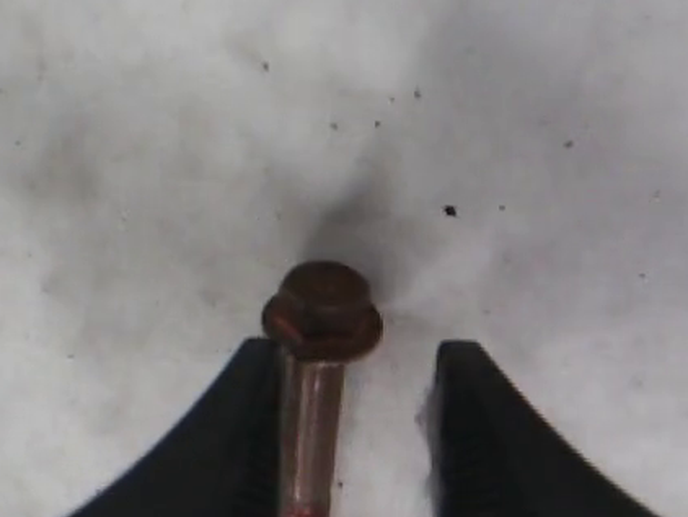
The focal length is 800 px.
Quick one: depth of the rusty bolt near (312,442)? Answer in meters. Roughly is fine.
Roughly 0.15 m from the viewpoint.
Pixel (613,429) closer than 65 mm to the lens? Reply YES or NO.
NO
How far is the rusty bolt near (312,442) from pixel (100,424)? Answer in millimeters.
I get 58 mm.
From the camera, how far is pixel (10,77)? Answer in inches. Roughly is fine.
About 6 in.
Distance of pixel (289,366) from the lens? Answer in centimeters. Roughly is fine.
It's 14 cm away.
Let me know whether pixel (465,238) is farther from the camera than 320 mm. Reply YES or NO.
NO
